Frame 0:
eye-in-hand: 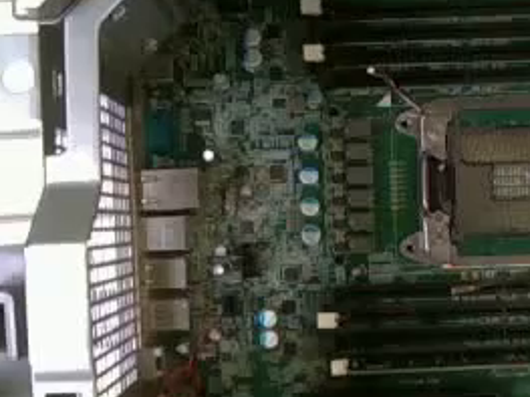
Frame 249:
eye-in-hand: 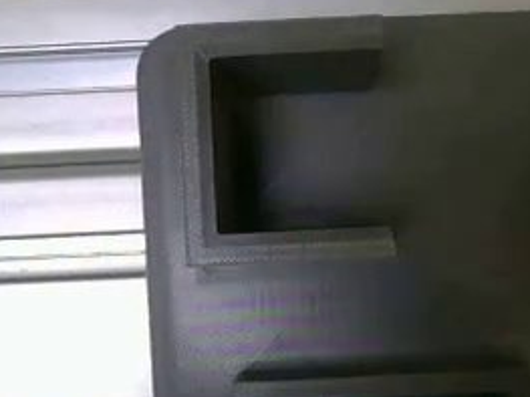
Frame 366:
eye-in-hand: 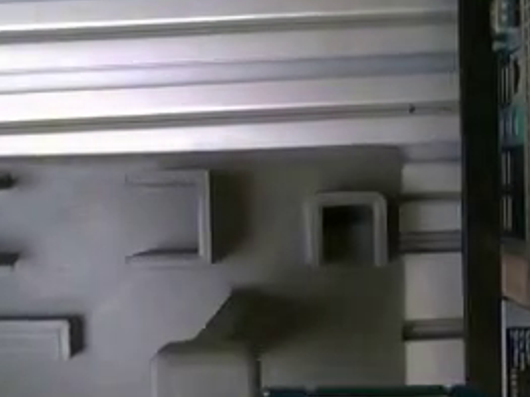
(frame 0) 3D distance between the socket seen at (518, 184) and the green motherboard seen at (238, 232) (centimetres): 12.8
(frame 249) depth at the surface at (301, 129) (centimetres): 16.1
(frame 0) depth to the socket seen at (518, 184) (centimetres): 35.1
